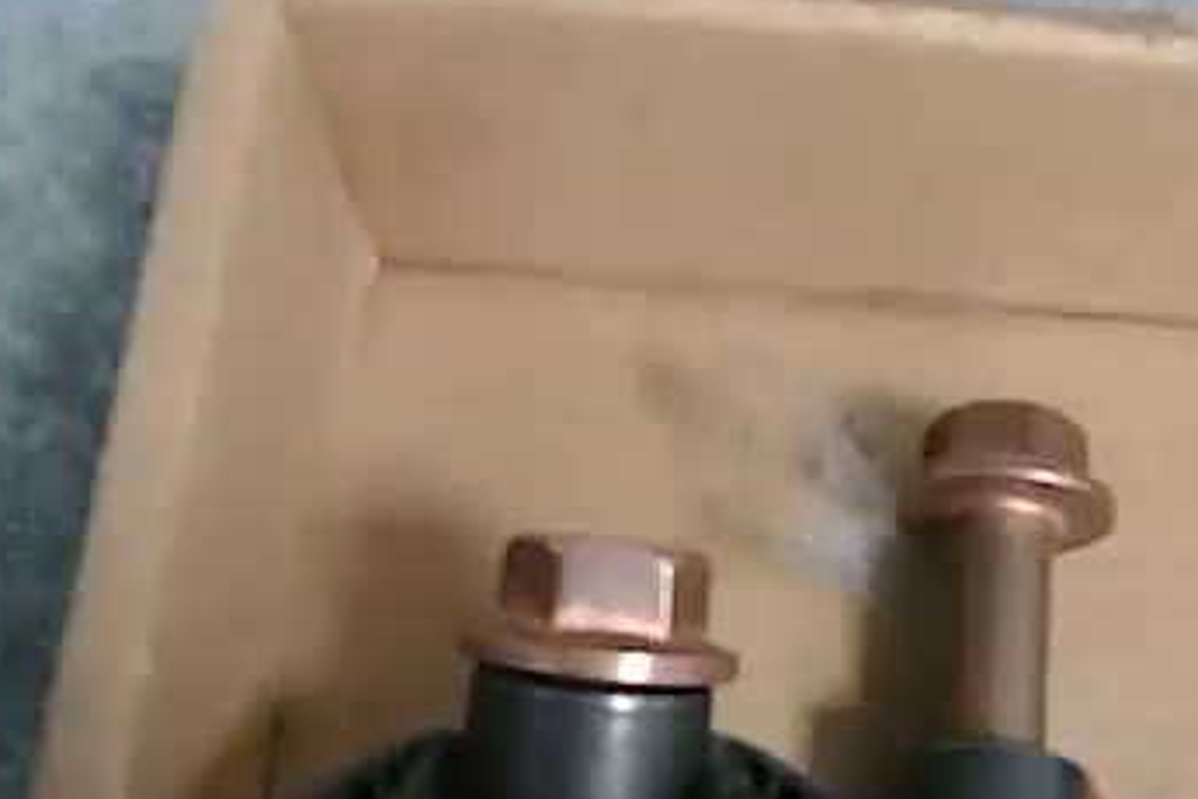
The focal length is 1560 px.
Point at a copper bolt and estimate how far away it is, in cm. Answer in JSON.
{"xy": [592, 609], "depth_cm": 11.5}
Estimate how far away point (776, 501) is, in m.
0.16
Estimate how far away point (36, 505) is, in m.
0.16
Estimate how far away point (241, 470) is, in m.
0.13
